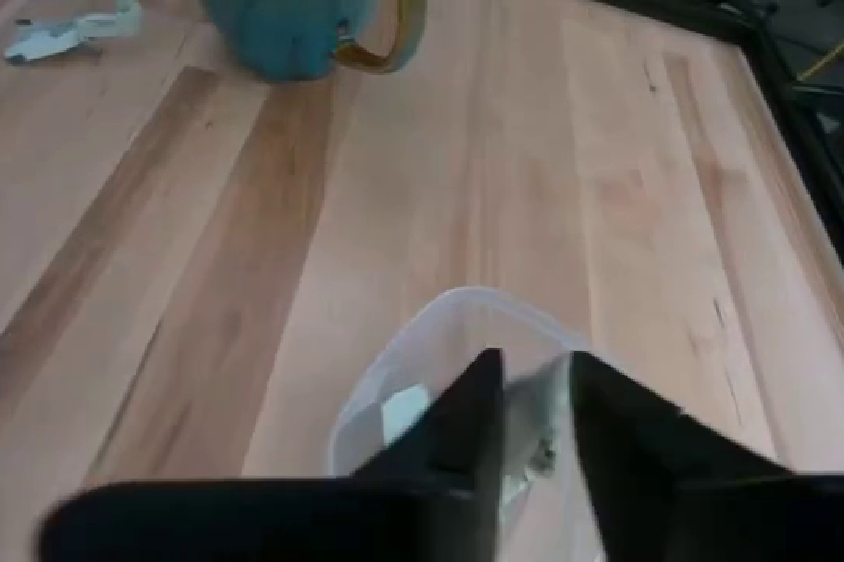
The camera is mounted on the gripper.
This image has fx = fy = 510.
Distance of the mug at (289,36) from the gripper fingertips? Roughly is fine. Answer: 0.23 metres
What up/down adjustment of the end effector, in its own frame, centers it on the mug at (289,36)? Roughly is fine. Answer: 0.08 metres up
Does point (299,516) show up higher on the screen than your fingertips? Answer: no
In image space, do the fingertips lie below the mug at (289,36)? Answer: yes
